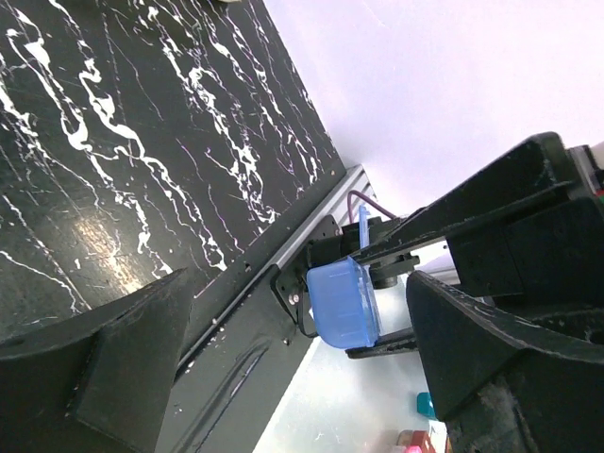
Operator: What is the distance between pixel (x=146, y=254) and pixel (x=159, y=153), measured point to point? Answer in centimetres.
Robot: 10.9
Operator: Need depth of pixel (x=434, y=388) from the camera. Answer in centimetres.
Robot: 11.7
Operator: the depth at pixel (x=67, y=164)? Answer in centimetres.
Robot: 30.1
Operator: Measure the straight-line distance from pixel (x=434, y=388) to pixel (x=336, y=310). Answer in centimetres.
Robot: 5.6
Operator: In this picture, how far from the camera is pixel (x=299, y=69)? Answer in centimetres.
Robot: 67.0
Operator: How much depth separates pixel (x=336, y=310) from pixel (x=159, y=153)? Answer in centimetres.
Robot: 21.4
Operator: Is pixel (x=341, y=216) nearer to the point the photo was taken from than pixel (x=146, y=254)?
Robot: No
